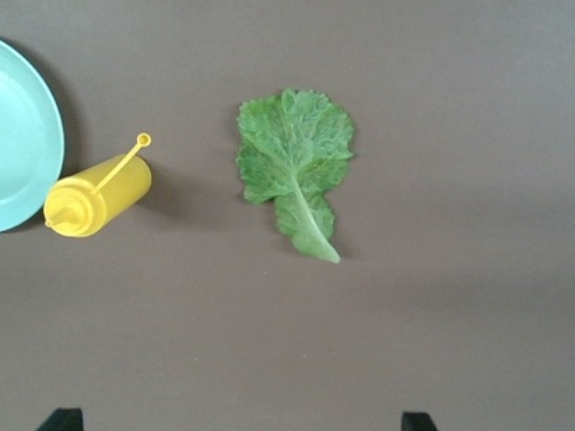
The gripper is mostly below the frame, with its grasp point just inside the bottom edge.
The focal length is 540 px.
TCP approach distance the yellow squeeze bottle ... 244 mm
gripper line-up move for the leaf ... 25 mm to the right and 86 mm up
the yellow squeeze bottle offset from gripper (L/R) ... 132 mm to the left
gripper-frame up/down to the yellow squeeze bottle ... 52 mm up
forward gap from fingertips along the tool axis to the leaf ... 365 mm
